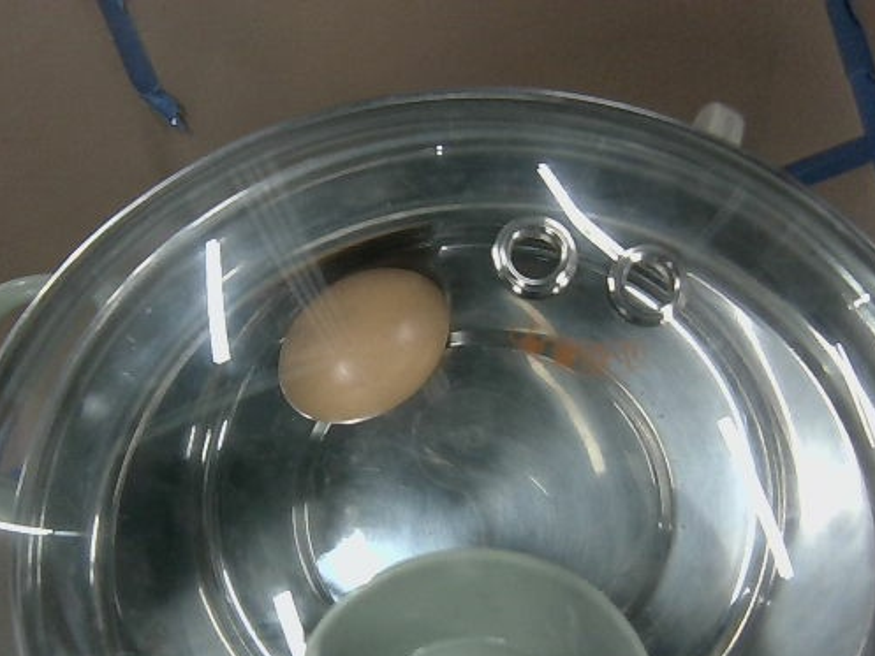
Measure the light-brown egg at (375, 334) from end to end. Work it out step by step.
Actual size ≈ 6.1 cm
Edge pixels: (299, 411), (431, 279)
Size in the image = sqrt((431 - 299)^2 + (411 - 279)^2) = 187 px
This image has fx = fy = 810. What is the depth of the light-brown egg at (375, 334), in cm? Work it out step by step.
Depth = focal length * actual size / size in the image = 810 * 6.1 / 187 = 26.4 cm
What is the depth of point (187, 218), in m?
0.19
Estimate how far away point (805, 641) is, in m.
0.24
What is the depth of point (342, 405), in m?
0.26
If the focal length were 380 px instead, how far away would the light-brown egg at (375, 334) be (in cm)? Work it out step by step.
Depth = focal length * actual size / size in the image = 380 * 6.1 / 187 = 12.4 cm
